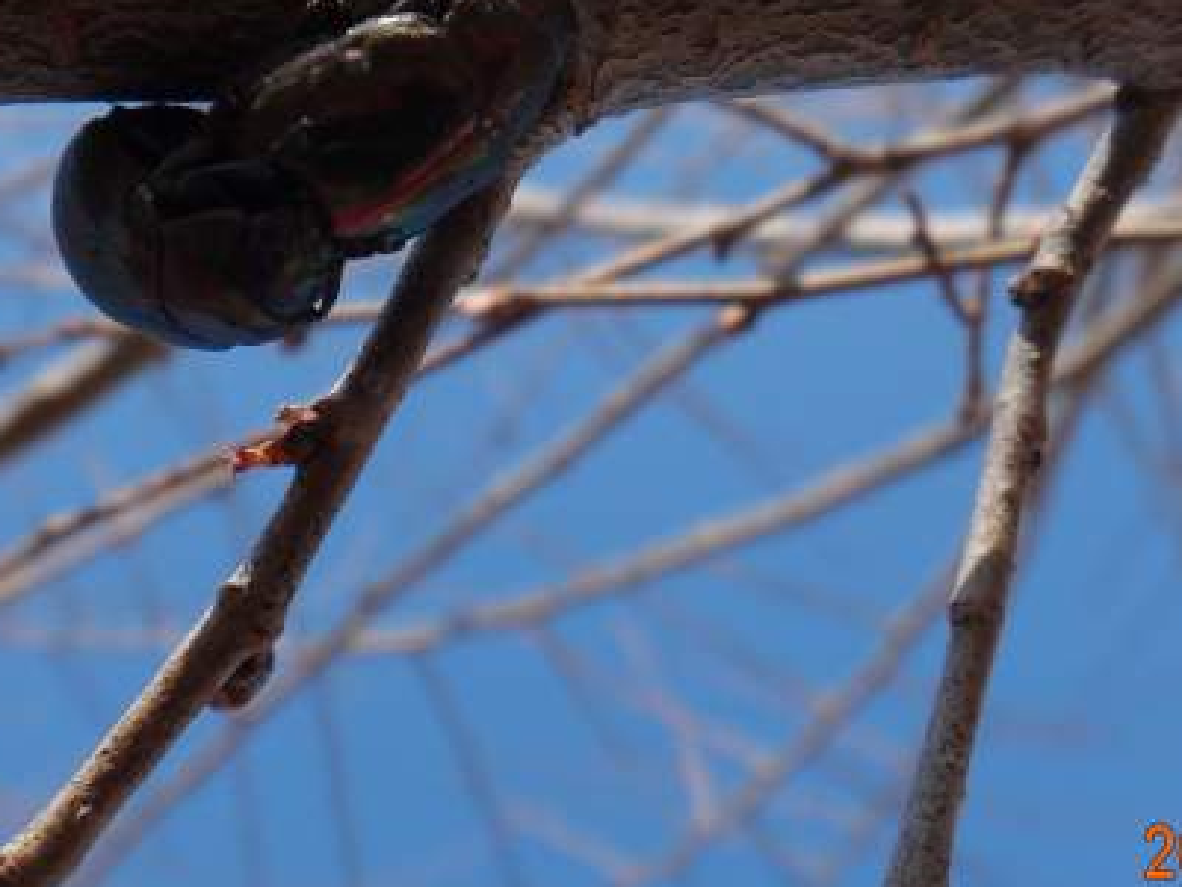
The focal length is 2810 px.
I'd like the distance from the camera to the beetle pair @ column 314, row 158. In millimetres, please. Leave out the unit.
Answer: 79
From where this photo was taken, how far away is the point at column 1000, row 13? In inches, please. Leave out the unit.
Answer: 3.5
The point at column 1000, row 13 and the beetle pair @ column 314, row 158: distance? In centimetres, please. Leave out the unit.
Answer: 2.4
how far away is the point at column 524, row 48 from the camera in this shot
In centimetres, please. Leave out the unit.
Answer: 8.1
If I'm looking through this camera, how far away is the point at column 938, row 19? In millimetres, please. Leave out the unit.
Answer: 89
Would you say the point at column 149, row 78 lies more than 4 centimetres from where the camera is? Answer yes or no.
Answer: Yes
